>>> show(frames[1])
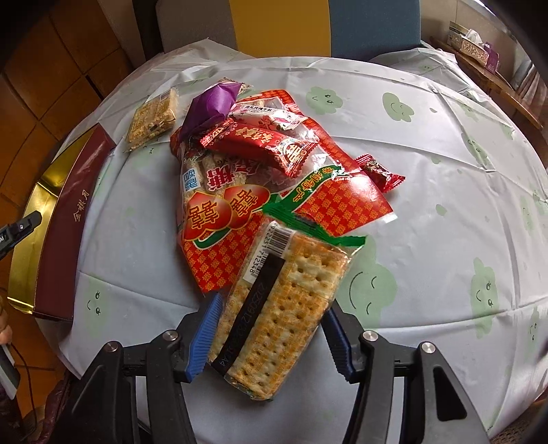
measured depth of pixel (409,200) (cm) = 14
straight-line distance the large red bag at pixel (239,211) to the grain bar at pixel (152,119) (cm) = 19
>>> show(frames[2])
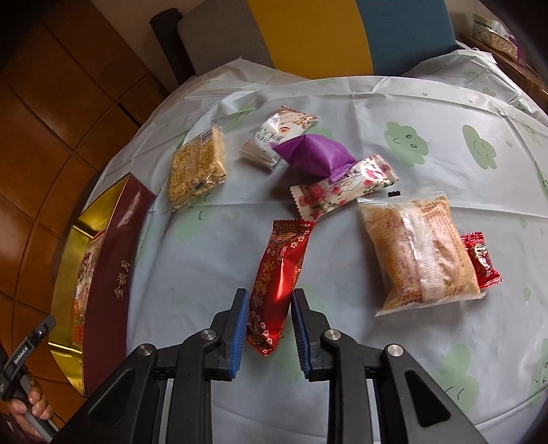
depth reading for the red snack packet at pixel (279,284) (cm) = 11
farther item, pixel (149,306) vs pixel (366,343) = pixel (149,306)
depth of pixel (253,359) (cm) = 12
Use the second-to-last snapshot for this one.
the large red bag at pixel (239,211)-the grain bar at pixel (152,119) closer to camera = large red bag
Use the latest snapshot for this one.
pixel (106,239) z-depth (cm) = 17
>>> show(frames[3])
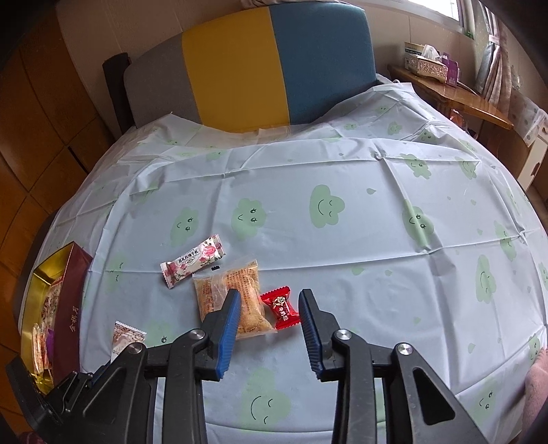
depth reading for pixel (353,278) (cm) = 20
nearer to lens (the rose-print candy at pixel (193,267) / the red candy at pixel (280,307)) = red candy
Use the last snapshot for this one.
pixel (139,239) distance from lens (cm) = 28
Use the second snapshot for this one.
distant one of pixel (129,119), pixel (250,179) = pixel (129,119)
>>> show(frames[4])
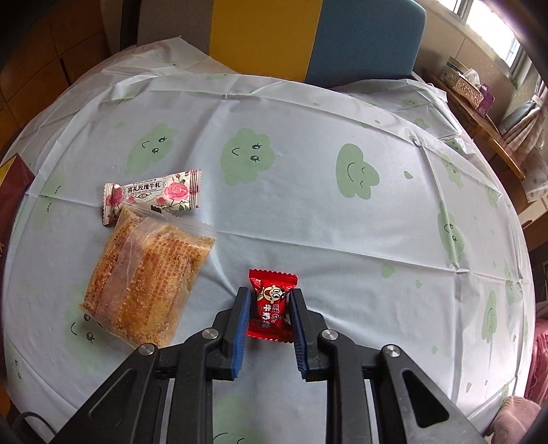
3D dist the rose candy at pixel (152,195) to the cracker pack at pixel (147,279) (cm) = 6
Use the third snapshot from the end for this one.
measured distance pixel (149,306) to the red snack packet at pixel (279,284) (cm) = 14
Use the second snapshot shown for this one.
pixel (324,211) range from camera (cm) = 15
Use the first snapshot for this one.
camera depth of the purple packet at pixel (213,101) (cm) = 15
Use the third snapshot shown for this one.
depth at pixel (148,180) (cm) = 37
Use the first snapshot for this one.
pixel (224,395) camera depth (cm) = 11
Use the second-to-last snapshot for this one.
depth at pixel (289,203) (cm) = 27
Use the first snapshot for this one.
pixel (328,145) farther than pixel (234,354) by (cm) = 5
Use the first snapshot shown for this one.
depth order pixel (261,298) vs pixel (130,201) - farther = pixel (130,201)
